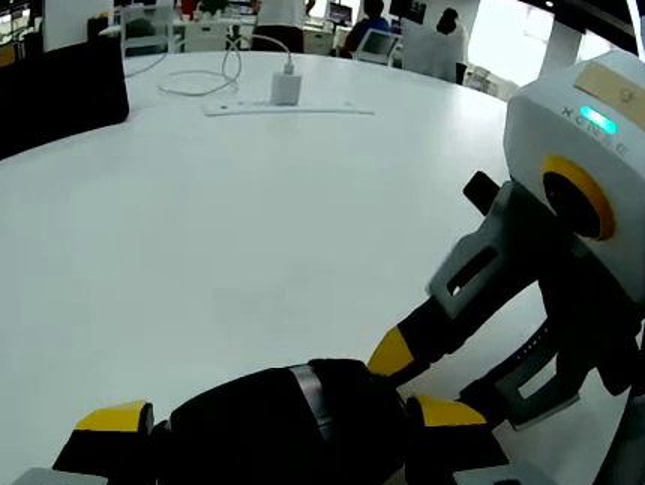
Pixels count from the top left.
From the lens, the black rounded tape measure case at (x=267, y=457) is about 0.063 metres away.
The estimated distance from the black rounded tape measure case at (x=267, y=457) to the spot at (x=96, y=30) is 5.442 metres.
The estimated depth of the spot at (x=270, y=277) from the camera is 0.211 metres.
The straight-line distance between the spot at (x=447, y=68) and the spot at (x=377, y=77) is 0.926 metres.
